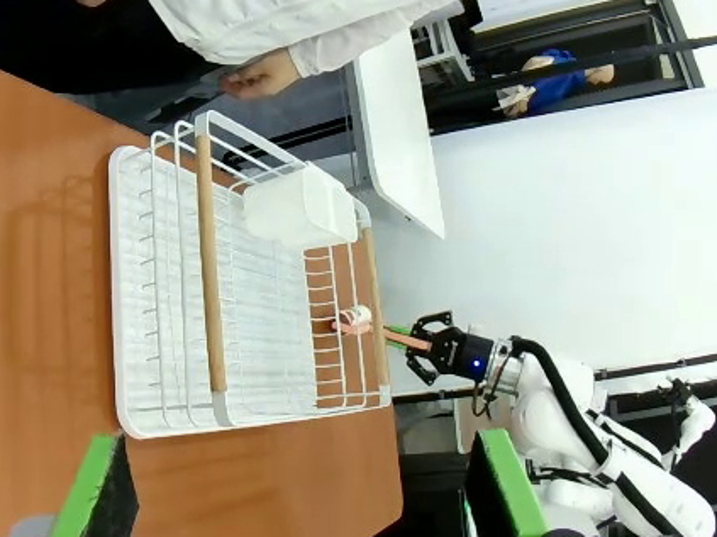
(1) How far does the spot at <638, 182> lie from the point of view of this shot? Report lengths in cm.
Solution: 231.2 centimeters
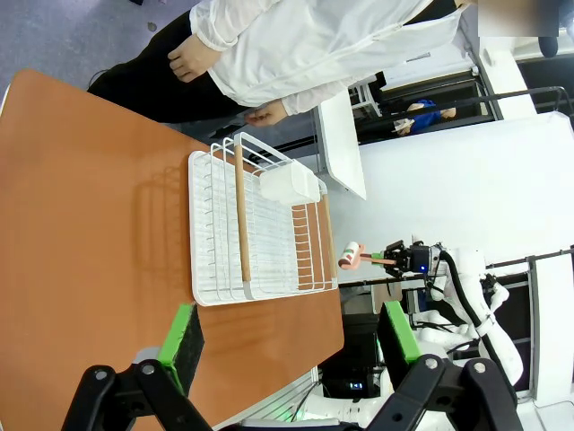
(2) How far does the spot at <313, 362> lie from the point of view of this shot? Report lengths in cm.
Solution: 96.0 centimeters
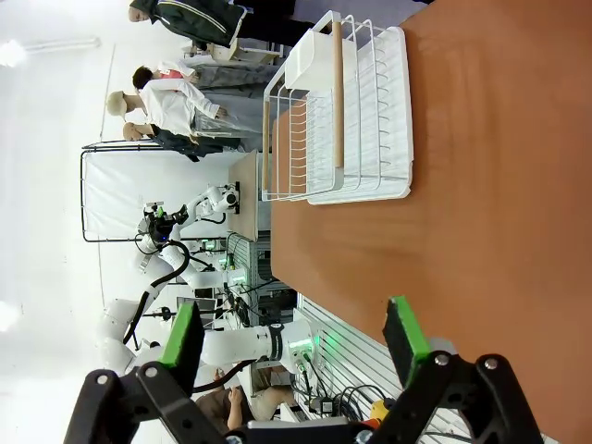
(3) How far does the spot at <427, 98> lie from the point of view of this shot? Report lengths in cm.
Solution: 48.2 centimeters
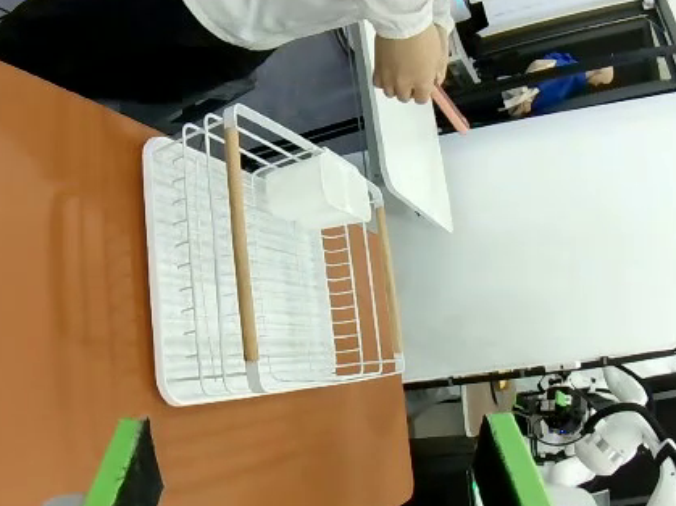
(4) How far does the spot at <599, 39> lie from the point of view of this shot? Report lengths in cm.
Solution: 346.0 centimeters
